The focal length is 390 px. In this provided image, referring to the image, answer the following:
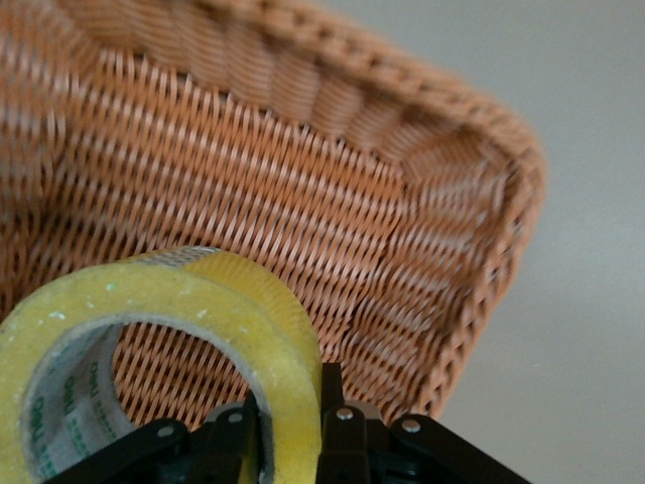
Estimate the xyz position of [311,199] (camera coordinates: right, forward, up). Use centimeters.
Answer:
(-0.7, 20.5, 2.3)

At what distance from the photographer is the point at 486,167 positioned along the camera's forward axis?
171mm

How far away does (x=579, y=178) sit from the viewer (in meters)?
0.245

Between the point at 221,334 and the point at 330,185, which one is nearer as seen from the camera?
the point at 221,334

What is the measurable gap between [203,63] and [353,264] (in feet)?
0.404

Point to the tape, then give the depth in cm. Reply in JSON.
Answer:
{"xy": [166, 352], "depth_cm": 21.5}

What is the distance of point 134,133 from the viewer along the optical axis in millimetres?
186

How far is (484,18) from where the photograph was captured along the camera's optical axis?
214 millimetres

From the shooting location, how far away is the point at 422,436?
10.5cm

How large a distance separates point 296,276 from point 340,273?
24 millimetres

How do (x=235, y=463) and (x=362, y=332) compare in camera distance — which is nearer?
(x=235, y=463)

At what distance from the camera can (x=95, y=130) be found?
0.183 metres

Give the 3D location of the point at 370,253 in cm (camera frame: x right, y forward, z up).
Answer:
(2.5, 21.6, -0.6)

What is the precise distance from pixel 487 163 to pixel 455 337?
77 mm

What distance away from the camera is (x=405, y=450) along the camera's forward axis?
103mm

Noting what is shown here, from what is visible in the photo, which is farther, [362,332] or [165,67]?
[362,332]

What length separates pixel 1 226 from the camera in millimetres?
175

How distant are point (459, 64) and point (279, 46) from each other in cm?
11.6
